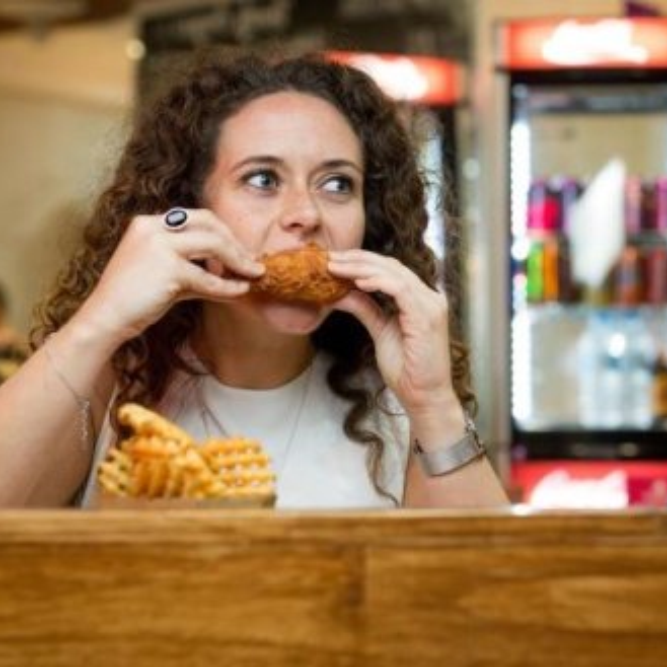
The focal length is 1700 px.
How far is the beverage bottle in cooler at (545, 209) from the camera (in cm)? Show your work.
Edge pixels: (544, 181), (544, 232)
True size ≈ 21.0 cm
Size in pixels = 232 - 181 = 51 px
Depth = focal length × true size / size in pixels = 1700 × 21.0 / 51 = 700.0 cm
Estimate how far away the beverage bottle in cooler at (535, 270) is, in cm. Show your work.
Edge pixels: (535, 238), (535, 302)
True size ≈ 26.6 cm
Size in pixels = 302 - 238 = 64 px
Depth = focal length × true size / size in pixels = 1700 × 26.6 / 64 = 706.6 cm
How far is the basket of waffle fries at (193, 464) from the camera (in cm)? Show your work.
Edge pixels: (96, 472), (275, 476)
True size ≈ 18.0 cm
Size in pixels = √((275 - 96)² + (476 - 472)²) = 179 px
Depth = focal length × true size / size in pixels = 1700 × 18.0 / 179 = 170.9 cm
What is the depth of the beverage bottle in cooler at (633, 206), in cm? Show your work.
Edge pixels: (633, 175), (632, 237)
True size ≈ 25.2 cm
Size in pixels = √((633 - 632)² + (237 - 175)²) = 62 px
Depth = focal length × true size / size in pixels = 1700 × 25.2 / 62 = 691.0 cm
